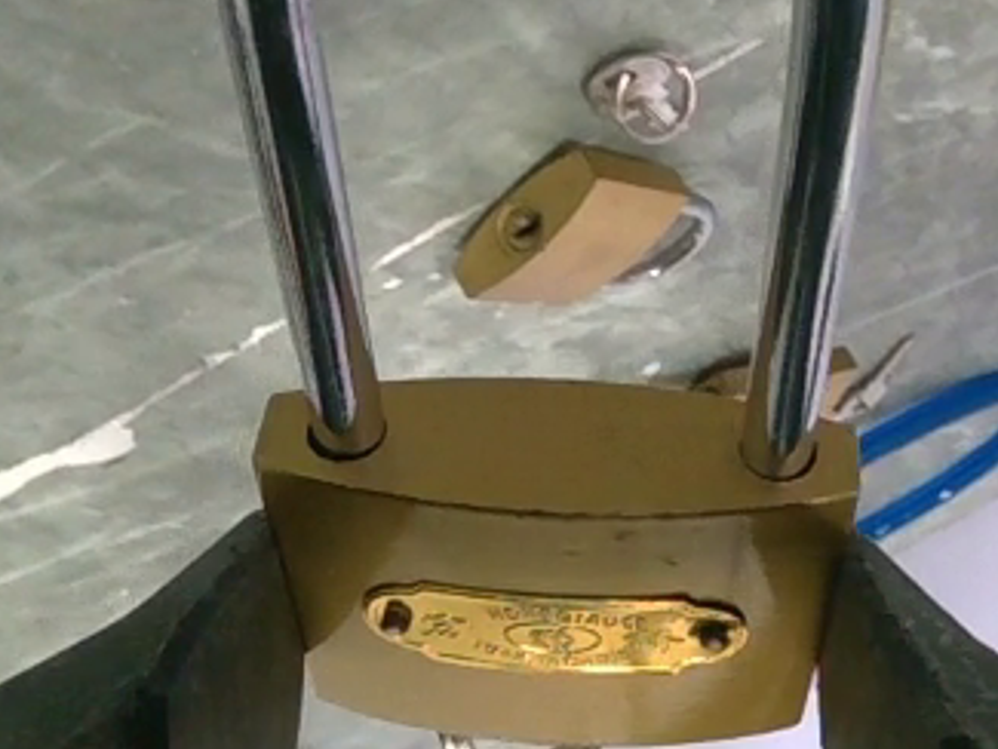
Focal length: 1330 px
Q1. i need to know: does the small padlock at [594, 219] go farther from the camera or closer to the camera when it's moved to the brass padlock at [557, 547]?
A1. closer

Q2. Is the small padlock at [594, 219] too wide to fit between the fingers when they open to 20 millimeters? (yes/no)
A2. yes

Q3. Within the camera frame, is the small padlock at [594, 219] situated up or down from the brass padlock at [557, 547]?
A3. up

